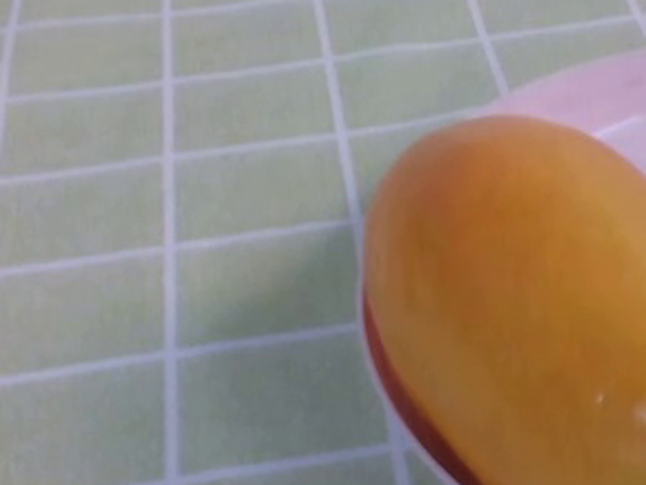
[request] Depth check: is the spot at pixel (473, 176) in front of the spot at pixel (333, 334) from the camera's point of view? Return a boolean.
[reply] true
[request] Are the camera and the spot at pixel (457, 272) separated by more than 0.4 meters? Return a boolean.
[reply] false
[request] How much distance separates the camera from the spot at pixel (555, 357)? [m] A rough figure will do. Just the number.
[reply] 0.22
[request] What's the depth to the spot at pixel (368, 265)? [m] A rough figure will do. Just the number.
[reply] 0.27
[request] Which is nearer to the camera, would you say: the spot at pixel (324, 147) or the spot at pixel (573, 390)?
[reply] spot at pixel (573, 390)
[request] Could you work out the distance between the spot at pixel (368, 265) and the spot at pixel (333, 334)? [m] A rough figure will do. Just the number.
[reply] 0.04
[request] Measure the straight-line distance from the spot at pixel (573, 390) to the spot at pixel (324, 147). [m] A rough figure will do. Just the number.
[reply] 0.16
